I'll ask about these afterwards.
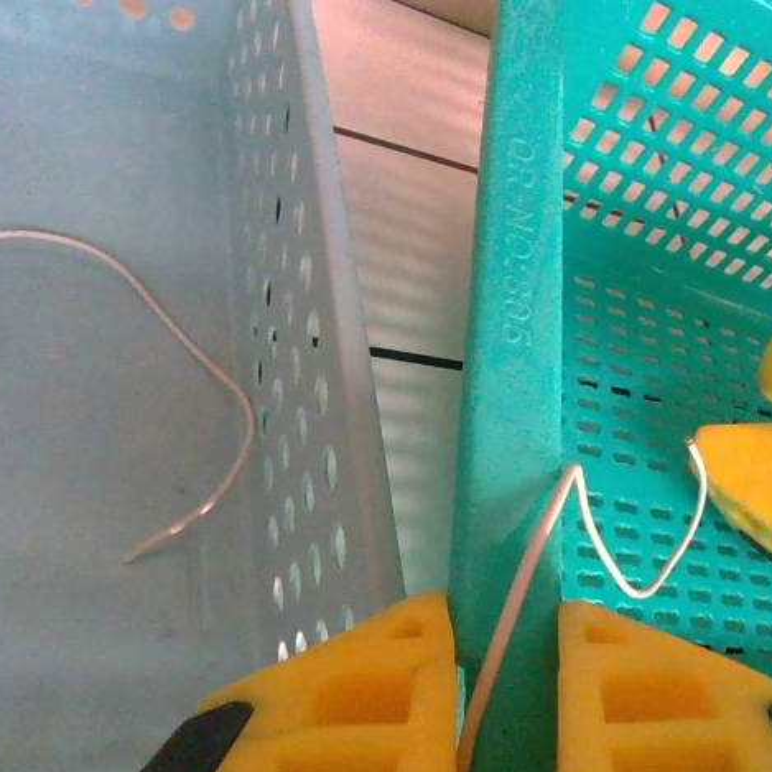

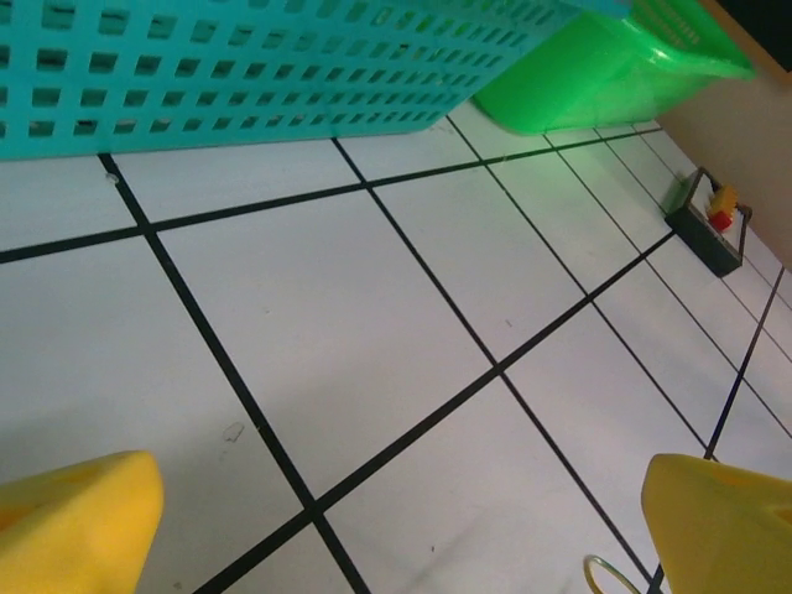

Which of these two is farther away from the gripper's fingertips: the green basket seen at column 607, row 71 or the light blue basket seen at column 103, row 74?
the green basket
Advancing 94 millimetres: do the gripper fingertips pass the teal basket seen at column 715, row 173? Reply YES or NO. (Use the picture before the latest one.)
NO
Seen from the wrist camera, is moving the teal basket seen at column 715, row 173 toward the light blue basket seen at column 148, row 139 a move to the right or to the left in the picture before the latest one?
left
